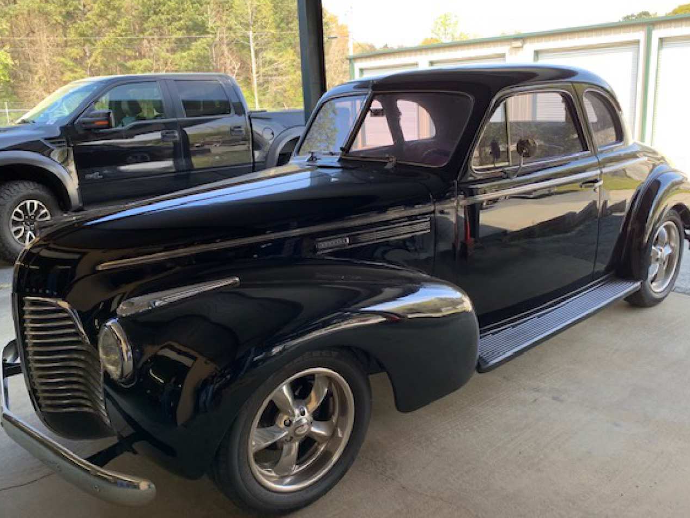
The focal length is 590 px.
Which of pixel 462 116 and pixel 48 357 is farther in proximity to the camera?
pixel 462 116

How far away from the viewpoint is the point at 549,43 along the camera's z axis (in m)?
16.4

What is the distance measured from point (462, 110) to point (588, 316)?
1.53 meters

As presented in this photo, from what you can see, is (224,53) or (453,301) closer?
(453,301)

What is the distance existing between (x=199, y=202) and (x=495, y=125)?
5.57 ft

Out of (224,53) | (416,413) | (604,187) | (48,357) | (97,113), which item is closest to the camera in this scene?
(48,357)

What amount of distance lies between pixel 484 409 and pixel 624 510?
36.7 inches

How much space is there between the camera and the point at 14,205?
6.38m

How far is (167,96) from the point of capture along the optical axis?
743 cm

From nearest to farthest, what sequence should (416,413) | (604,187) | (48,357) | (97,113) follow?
1. (48,357)
2. (416,413)
3. (604,187)
4. (97,113)

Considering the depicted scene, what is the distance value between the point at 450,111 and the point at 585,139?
1.17 meters

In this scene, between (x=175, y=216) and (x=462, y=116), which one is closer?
(x=175, y=216)

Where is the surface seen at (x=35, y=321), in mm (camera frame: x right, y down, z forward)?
(-1251, 252, 2392)

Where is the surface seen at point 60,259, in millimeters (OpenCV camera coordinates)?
(-1143, 1, 2379)

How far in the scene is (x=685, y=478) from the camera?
8.43ft

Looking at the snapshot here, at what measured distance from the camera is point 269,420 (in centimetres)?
244

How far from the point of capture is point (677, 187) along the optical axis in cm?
442

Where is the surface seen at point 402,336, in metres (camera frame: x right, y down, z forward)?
(0.25, 0.33, 2.50)

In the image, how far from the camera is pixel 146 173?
7.27 meters

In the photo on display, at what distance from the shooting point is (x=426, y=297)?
8.60ft

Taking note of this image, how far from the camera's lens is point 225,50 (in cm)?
3799

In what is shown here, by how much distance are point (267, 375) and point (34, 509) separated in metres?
1.29

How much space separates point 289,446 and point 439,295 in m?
0.93
